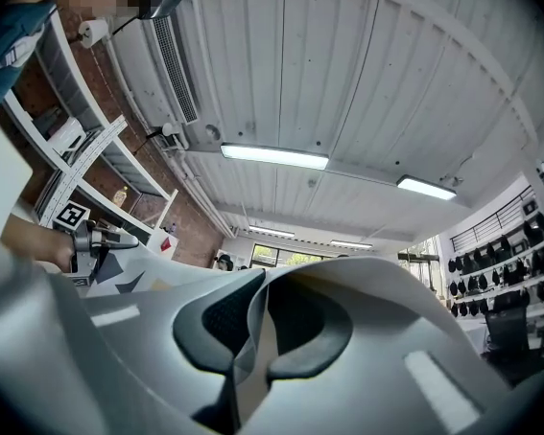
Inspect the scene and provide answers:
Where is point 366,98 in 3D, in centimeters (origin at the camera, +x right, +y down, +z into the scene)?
(95.7, -115.7, 100.8)

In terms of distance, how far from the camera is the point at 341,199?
8.516 ft

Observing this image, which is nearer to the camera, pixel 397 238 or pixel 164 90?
pixel 164 90

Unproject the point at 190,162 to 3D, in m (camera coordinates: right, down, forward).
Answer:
(-1.566, -1.032, 2.433)

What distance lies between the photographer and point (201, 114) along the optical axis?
1515mm

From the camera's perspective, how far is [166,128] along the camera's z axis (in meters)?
1.208

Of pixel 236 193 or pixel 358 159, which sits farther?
pixel 236 193

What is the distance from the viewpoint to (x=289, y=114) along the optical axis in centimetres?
137.9

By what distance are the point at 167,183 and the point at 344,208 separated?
11.197 feet

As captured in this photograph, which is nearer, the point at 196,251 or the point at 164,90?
the point at 164,90

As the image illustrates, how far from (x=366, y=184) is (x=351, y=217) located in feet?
3.920

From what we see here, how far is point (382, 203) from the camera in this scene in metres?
2.413

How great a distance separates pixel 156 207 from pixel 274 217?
2.557 meters

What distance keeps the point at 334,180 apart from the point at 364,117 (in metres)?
1.095

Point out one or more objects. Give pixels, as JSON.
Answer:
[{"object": "patterned cloth", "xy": [140, 277]}]

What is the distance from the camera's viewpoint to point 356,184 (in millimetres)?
2148

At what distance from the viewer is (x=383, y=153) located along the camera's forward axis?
1.517 meters

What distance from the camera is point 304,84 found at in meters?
1.056
